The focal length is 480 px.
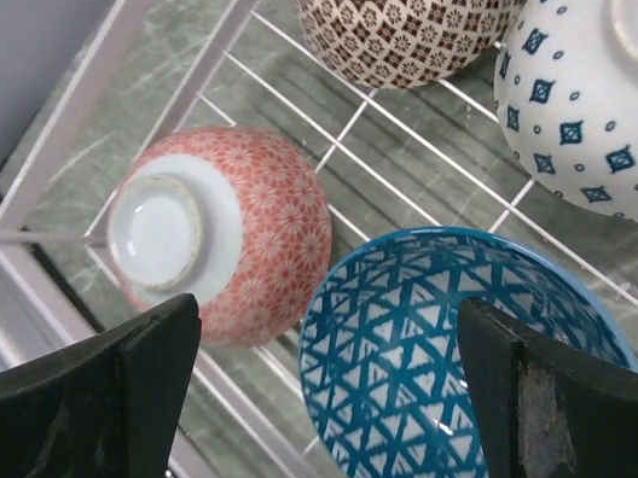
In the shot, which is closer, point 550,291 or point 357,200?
point 550,291

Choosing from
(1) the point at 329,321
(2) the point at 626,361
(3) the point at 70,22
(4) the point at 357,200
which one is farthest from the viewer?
(3) the point at 70,22

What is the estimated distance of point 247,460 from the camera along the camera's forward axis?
295mm

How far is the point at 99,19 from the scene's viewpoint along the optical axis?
0.381 m

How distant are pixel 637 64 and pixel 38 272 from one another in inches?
10.05

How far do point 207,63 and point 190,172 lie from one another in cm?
8.7

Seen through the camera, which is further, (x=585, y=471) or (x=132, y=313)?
(x=132, y=313)

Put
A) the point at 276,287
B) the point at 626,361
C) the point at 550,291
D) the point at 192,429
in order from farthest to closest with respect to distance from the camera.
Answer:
the point at 192,429 → the point at 276,287 → the point at 550,291 → the point at 626,361

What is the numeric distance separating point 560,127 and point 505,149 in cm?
8.5

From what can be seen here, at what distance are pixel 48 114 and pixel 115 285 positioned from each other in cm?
14.5

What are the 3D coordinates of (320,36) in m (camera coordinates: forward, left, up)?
(0.210, -0.001, 0.089)

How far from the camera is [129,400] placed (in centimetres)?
10.0

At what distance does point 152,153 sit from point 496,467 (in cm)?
18.6

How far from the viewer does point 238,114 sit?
307 millimetres

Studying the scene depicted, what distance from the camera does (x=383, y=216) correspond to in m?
0.269

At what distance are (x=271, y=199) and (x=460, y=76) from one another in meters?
0.131

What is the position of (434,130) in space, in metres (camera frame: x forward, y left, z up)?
(0.260, -0.064, 0.060)

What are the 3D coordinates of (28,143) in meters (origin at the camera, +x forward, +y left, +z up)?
(0.377, 0.224, 0.074)

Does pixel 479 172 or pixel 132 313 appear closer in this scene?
pixel 479 172

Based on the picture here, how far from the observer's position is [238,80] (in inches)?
12.11

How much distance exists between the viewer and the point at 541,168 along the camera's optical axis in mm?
185

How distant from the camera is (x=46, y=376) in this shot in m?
0.082

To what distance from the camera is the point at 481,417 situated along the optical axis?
0.124 meters
